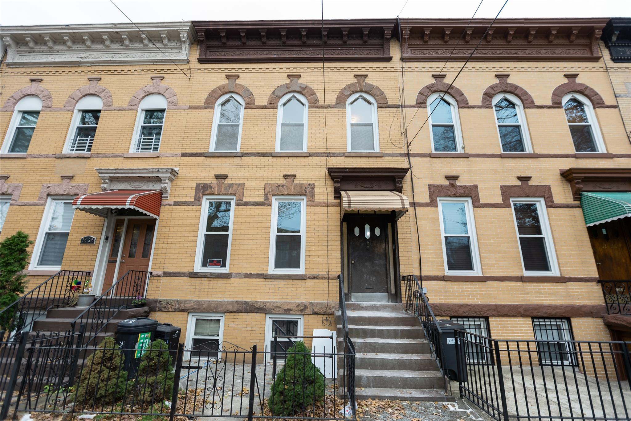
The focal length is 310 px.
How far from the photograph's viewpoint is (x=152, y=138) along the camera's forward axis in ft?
30.6

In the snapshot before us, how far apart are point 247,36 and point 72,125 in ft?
20.0

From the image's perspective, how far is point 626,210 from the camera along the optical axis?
7074mm

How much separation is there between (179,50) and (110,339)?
869 cm

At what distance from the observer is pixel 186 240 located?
8.23m

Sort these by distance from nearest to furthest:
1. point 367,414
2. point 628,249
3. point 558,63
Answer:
point 367,414 < point 628,249 < point 558,63

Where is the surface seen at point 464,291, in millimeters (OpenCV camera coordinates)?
(3714, 2020, 7621)

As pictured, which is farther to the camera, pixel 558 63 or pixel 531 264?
pixel 558 63

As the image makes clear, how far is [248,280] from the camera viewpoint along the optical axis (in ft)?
25.8

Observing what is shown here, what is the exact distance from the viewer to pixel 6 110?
978 centimetres

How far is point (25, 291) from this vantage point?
26.2 ft

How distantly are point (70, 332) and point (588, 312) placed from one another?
37.2 feet

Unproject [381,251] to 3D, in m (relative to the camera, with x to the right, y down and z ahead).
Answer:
(1.76, 1.09, 8.18)

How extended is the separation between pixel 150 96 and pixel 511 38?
1137cm

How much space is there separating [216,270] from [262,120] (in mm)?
4563

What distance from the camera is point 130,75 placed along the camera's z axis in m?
9.80

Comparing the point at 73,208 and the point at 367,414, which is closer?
the point at 367,414

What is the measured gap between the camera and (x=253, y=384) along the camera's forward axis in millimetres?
4195

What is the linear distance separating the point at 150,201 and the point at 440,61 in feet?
30.9

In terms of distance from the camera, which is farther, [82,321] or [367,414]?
[82,321]

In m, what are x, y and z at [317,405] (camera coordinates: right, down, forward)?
(0.03, 3.03, 4.75)

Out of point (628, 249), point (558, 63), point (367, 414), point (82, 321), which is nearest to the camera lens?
point (367, 414)

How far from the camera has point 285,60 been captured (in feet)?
31.7
